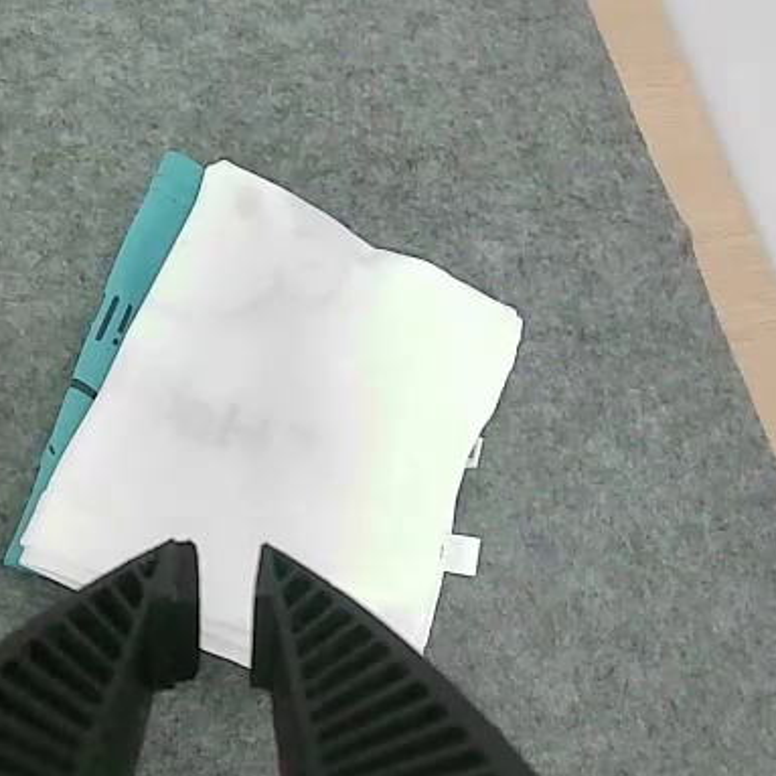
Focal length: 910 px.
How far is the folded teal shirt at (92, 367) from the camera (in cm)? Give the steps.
Actual span ~ 16.4 cm
Edge pixels: (6, 557), (189, 157)
Span in pixels = sqrt((189 - 6)**2 + (557 - 157)**2) = 440 px
Depth = focal length * actual span / span in pixels = 910 * 16.4 / 440 = 33.9 cm
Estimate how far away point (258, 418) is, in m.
0.327
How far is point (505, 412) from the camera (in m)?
0.401
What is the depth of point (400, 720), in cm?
9.7
